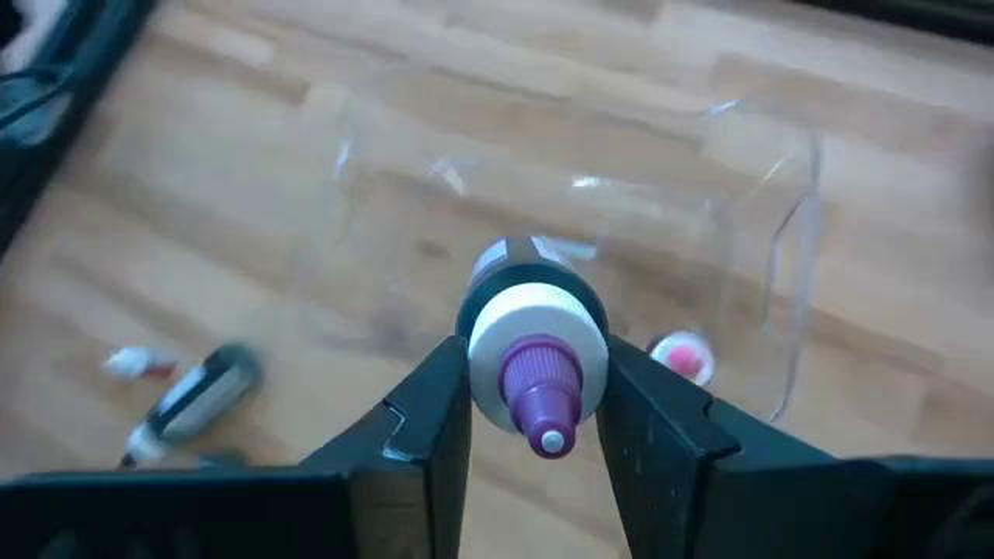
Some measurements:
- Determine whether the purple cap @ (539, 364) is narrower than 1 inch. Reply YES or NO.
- YES
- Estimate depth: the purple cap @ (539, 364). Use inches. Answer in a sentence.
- The purple cap @ (539, 364) sits 3.5 inches from the camera.
